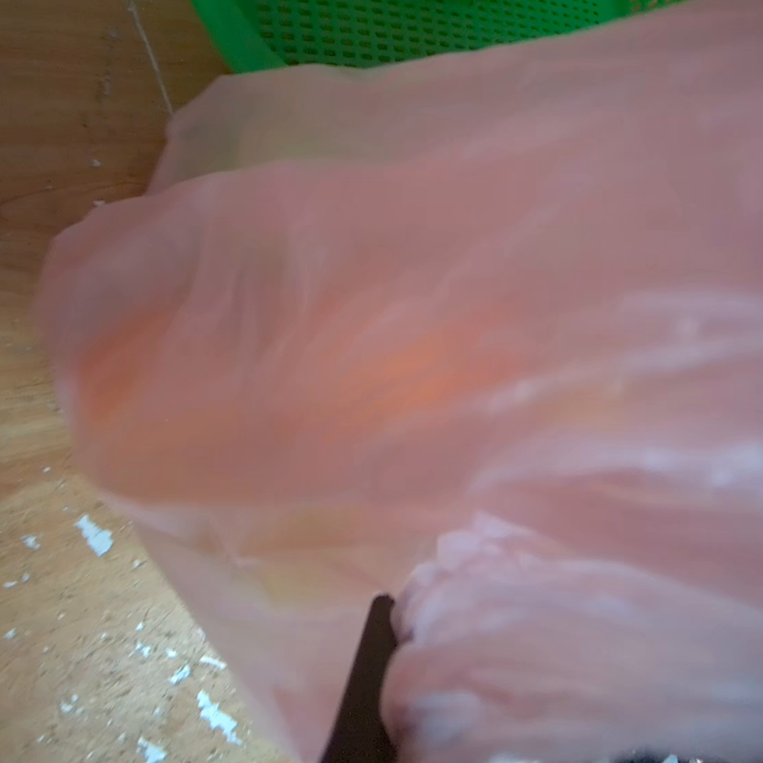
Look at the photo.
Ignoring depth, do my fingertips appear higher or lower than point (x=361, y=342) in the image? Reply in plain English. In the image, the fingertips appear lower than point (x=361, y=342).
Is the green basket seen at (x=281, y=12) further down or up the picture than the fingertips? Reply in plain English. In the picture, the green basket seen at (x=281, y=12) appears further up.
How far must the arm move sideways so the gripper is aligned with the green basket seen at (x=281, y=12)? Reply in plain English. The side offset from the fingertips to the green basket works out to 6.1 centimetres left.
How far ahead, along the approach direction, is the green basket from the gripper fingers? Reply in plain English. Measured along the approach axis, the fingertips are short of the green basket by 24.8 centimetres.
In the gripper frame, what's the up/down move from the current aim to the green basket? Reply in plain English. The up/down offset of the green basket from the tool axis, in the gripper frame, is 13.4 centimetres up.
